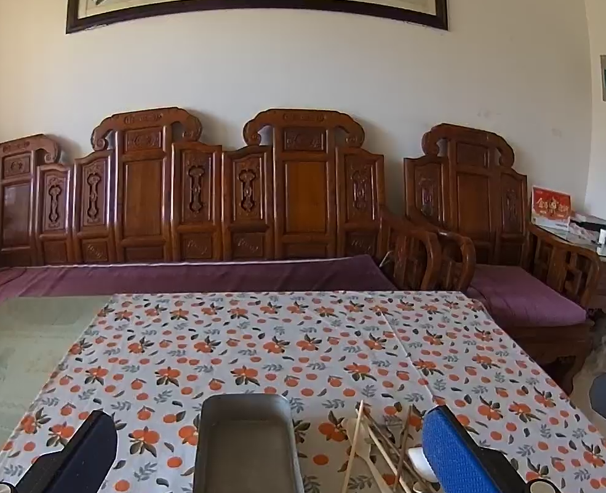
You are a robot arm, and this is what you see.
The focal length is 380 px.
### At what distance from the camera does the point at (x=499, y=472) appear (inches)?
2.8 inches

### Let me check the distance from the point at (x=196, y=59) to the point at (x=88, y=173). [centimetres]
71.2 centimetres

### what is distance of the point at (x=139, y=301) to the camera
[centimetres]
90.4 centimetres

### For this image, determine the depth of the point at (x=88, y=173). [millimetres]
1527 millimetres

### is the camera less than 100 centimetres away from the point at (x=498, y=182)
no

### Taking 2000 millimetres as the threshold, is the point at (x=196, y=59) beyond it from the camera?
no

